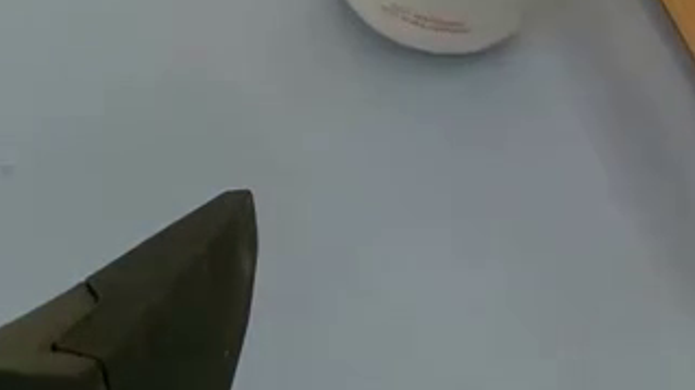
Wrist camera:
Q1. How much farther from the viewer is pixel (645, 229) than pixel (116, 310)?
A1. 4.9 inches

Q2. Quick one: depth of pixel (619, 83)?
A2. 8.5 inches

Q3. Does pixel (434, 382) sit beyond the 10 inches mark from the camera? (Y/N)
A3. N

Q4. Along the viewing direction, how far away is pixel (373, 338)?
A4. 7.0 inches

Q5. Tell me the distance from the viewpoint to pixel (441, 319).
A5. 7.2 inches

